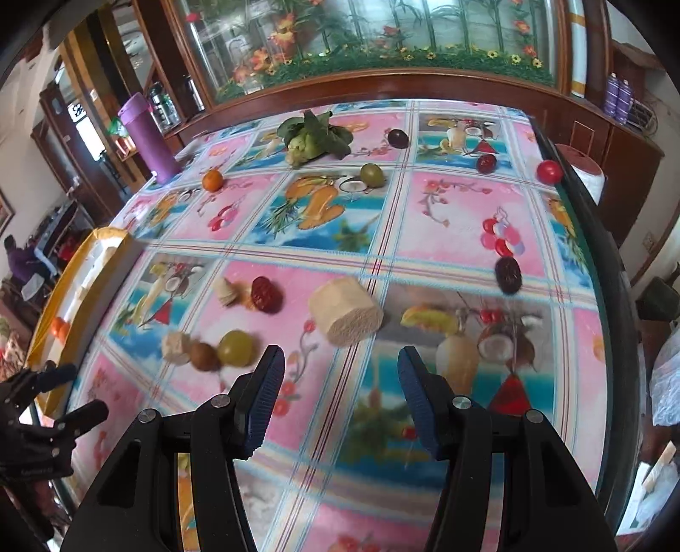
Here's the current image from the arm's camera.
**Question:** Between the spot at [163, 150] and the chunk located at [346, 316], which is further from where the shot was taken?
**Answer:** The spot at [163, 150] is the more distant one.

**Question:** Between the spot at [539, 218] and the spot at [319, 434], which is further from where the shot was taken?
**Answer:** The spot at [539, 218] is the more distant one.

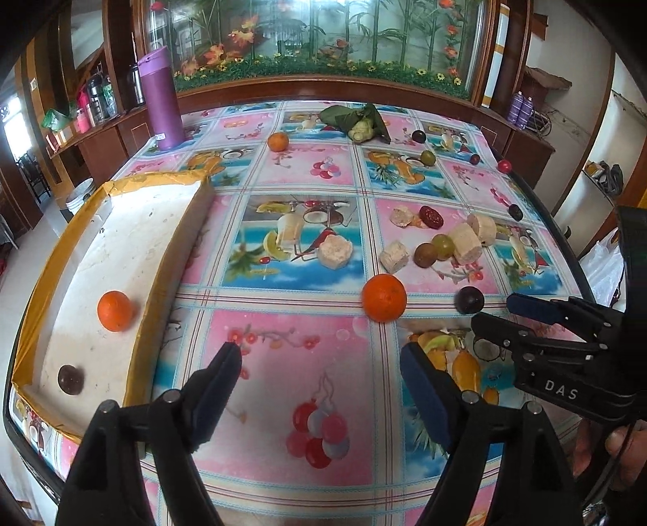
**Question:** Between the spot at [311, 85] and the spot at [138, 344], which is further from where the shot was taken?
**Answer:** The spot at [311, 85] is the more distant one.

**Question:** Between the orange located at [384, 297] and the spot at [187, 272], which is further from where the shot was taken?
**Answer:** The spot at [187, 272] is the more distant one.

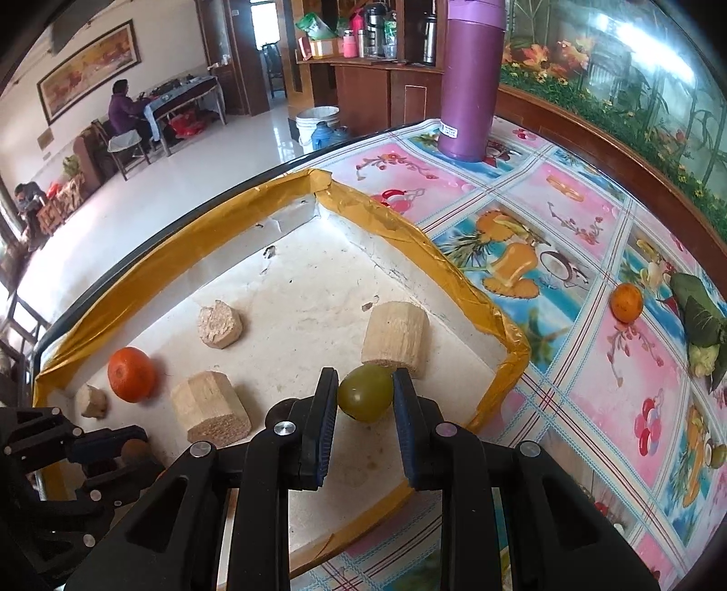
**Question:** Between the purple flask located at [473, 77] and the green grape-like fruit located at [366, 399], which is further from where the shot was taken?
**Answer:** The purple flask is the more distant one.

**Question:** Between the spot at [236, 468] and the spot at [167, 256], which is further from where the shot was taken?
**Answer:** The spot at [167, 256] is the more distant one.

